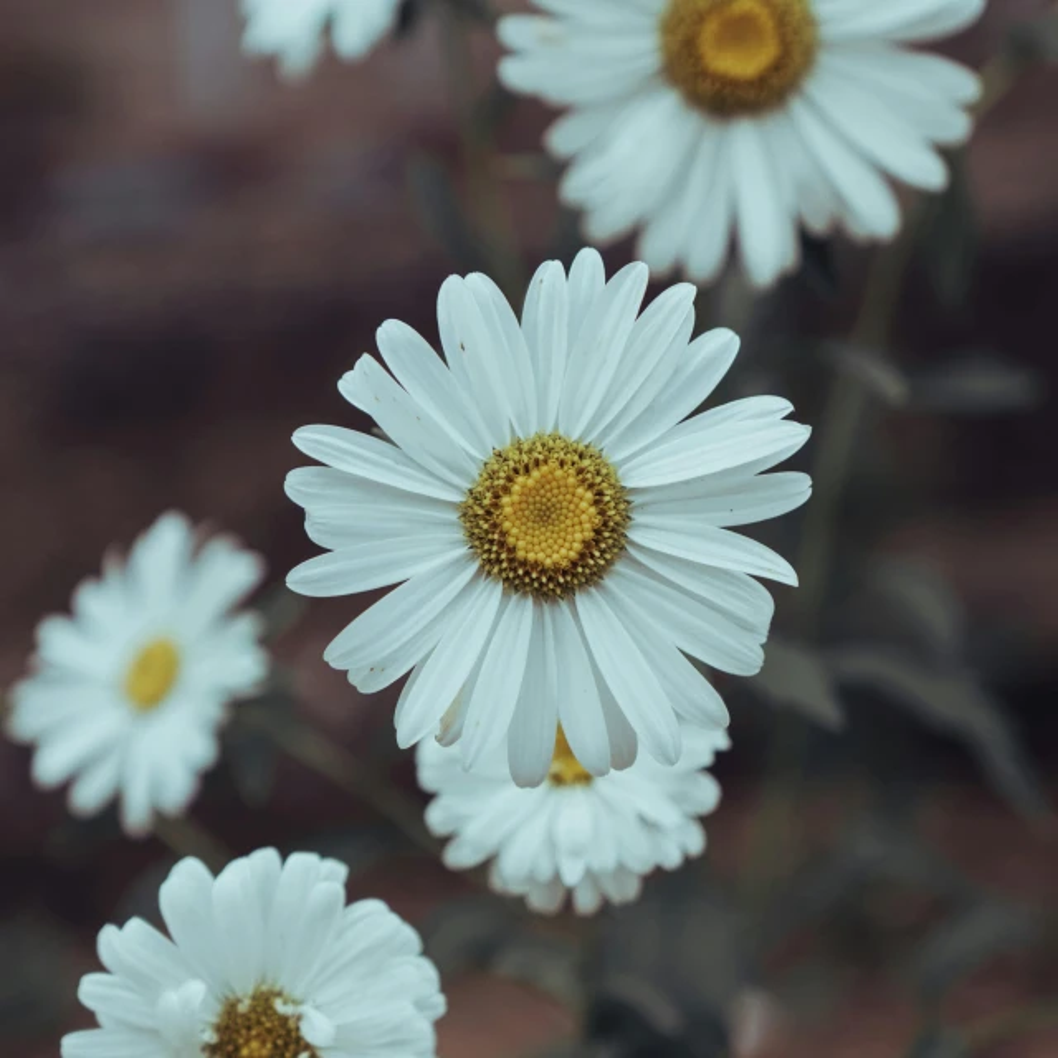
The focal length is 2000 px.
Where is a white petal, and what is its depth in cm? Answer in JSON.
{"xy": [629, 675], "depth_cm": 22.4}
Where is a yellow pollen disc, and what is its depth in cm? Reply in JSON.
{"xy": [546, 516], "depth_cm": 22.7}
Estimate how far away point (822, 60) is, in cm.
26.8
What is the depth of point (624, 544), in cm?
23.0
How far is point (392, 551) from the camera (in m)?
0.225
